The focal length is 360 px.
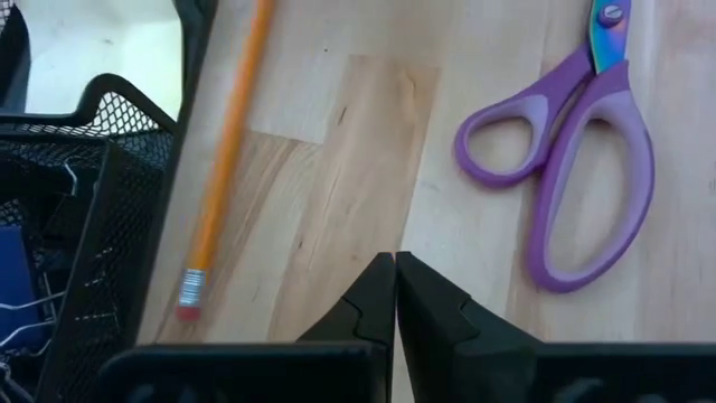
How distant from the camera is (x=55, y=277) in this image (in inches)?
5.16

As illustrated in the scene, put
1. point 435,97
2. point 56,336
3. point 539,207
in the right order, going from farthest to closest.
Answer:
point 435,97 > point 539,207 > point 56,336

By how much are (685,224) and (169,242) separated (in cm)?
20.7

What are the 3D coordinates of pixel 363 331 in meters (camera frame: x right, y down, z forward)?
(0.000, 0.021, 0.061)

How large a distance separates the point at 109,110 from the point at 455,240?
13.3 centimetres

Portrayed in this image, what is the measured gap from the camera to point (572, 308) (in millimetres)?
134

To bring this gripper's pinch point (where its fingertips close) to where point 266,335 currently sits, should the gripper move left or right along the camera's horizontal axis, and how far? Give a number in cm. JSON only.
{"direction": "left", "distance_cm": 4.7}

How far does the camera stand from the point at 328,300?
0.142 meters

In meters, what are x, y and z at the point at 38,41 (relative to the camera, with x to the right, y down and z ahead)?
(-0.160, -0.081, 0.178)

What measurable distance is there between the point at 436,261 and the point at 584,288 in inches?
2.19

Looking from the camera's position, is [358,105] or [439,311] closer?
[439,311]

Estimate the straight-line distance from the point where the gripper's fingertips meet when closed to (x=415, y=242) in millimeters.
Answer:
37

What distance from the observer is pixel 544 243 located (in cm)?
13.6

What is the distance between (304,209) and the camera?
5.98 inches

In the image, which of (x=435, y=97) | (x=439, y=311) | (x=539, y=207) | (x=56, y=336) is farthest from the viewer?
(x=435, y=97)

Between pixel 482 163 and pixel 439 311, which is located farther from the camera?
pixel 482 163

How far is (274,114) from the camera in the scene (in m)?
0.165

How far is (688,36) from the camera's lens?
0.158 metres

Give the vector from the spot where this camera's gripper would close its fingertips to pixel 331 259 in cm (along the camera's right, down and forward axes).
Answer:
(-2.2, 0.3, 3.6)

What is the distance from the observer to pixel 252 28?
17.8 cm

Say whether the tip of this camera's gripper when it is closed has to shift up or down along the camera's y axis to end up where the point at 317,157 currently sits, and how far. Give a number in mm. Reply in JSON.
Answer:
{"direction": "up", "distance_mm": 40}

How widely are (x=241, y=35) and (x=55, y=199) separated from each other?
0.354ft

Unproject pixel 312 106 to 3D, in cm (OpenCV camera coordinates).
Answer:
(-2.2, -4.4, 16.4)

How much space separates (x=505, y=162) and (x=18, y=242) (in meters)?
0.183

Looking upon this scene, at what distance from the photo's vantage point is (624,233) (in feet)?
0.447

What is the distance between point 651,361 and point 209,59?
0.194 m

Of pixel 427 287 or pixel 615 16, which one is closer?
pixel 427 287
